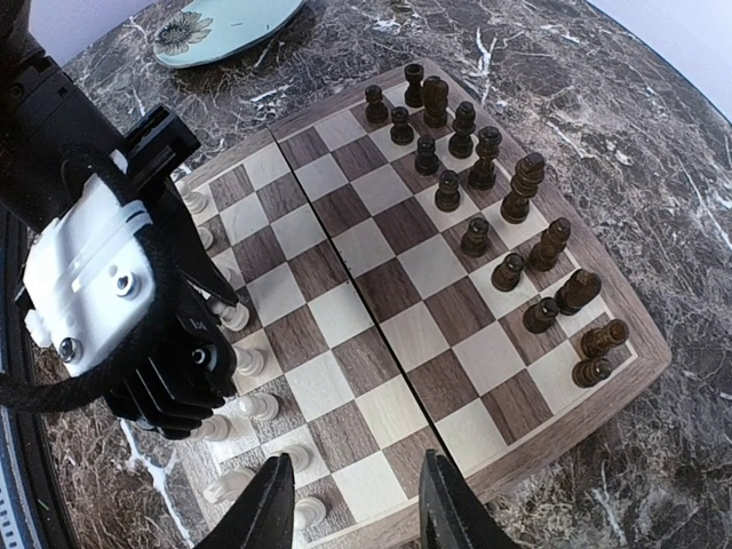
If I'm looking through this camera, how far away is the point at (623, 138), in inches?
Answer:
10.2 in
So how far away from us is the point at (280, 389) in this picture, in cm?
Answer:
20.9 cm
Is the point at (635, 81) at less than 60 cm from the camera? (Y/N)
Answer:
Y
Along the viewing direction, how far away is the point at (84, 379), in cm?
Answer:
7.0 cm
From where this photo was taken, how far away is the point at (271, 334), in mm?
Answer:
222 mm
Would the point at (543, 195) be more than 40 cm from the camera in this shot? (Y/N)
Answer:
N
